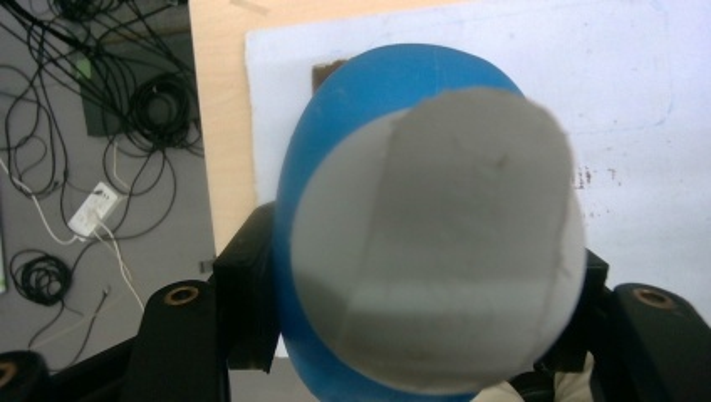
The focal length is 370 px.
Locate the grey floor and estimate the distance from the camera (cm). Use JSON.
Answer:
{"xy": [74, 136], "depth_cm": 133.3}

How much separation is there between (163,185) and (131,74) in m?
0.423

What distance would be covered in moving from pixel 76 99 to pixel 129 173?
357mm

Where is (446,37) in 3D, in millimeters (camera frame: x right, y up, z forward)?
(130, 234, 517)

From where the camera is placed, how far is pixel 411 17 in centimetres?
52.2

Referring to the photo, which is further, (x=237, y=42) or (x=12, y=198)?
(x=12, y=198)

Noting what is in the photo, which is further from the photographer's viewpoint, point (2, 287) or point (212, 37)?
point (2, 287)

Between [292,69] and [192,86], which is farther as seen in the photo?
[192,86]

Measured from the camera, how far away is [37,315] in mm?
1367

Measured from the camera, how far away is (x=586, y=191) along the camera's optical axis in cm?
50.9

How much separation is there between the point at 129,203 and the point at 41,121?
0.483m

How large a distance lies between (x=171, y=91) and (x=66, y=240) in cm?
69.4

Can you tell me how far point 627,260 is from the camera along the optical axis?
50.9 centimetres

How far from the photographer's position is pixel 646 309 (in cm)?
6.6

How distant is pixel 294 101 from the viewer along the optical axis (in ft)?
1.786

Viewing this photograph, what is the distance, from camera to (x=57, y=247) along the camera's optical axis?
53.24 inches

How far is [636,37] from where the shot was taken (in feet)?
1.618

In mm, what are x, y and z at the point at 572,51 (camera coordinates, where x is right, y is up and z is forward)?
(301, 209, 501)
